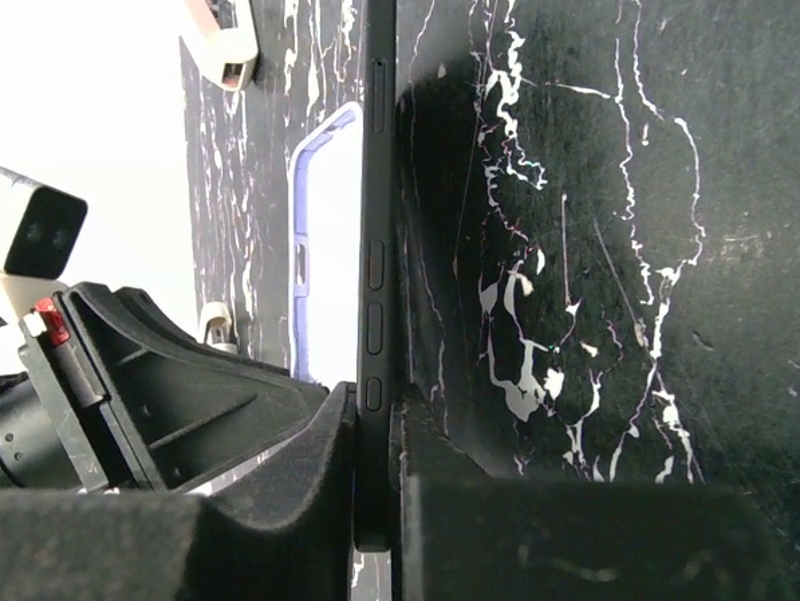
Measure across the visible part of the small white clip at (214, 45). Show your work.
Physical span ≈ 4.5 cm
Opposite edges: (186, 45), (257, 45)
Span in pixels = 257 - 186 = 71 px
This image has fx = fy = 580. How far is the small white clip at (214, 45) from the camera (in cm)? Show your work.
Distance = focal length × physical span / span in pixels = 580 × 4.5 / 71 = 36.8 cm
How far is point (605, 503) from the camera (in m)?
0.034
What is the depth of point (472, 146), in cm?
16.8
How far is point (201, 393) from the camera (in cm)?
25.1
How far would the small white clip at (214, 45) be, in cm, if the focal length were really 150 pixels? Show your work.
Distance = focal length × physical span / span in pixels = 150 × 4.5 / 71 = 9.5 cm
